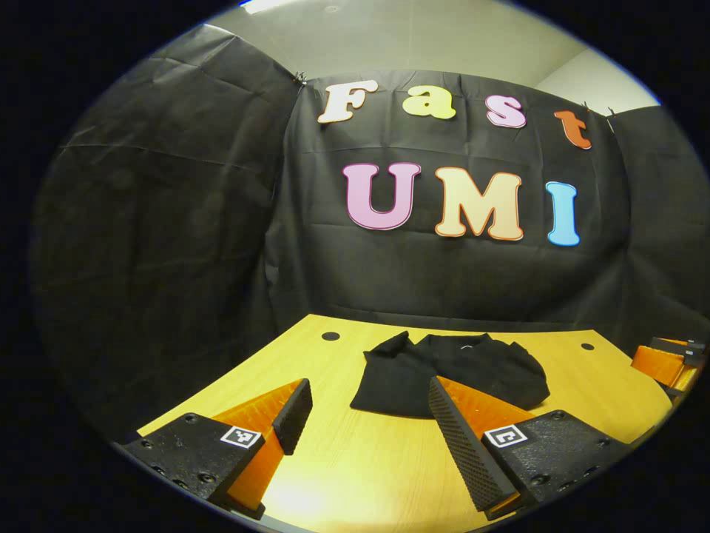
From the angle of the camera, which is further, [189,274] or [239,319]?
[239,319]

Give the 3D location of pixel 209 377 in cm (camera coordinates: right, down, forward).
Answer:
(-52.3, 43.8, 62.0)

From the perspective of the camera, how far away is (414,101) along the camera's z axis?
0.74 meters

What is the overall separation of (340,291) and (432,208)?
0.51 meters

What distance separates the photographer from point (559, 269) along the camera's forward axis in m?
0.64

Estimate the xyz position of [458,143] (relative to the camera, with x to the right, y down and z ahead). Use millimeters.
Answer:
(384, -536, 719)

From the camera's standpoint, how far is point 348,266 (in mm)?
917

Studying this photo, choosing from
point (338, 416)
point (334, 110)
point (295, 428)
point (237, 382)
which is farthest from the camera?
point (334, 110)

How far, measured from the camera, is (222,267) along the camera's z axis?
28.65 inches

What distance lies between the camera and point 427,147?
2.492 ft

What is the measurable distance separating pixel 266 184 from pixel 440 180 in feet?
2.31

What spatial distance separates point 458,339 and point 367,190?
671mm

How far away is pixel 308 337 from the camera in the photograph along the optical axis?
0.62m

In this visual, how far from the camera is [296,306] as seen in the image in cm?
100.6

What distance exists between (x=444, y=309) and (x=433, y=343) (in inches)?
11.78

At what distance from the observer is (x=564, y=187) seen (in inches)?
23.43

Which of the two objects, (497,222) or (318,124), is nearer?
(497,222)

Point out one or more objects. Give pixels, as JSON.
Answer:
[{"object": "table", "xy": [344, 466]}]
